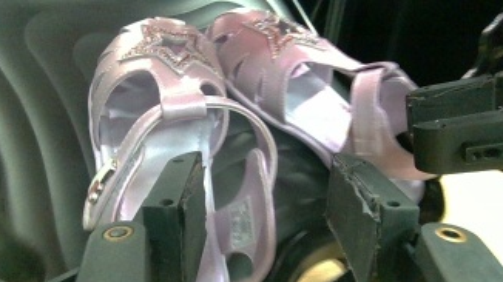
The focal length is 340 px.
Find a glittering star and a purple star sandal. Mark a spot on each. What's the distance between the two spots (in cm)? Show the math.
Glittering star: pixel (284, 33), depth: about 19.9 cm
Purple star sandal: pixel (280, 62), depth: about 19.3 cm
Gap across the image: about 2.0 cm
Depth gap = 19.9 - 19.3 = 0.6 cm
Straight-line distance = sqrt(gap across the image^2 + depth gap^2) = sqrt(2.0^2 + 0.6^2) = 2.1 cm
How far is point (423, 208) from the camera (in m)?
0.219
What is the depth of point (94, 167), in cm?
17.3
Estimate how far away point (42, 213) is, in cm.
15.1
